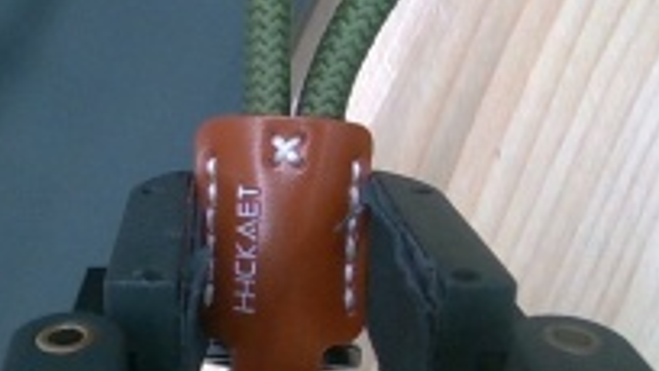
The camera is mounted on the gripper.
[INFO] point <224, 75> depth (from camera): 23.6 centimeters.
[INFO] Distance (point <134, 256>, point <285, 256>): 2.4 centimeters.
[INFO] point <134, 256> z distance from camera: 8.3 centimeters.
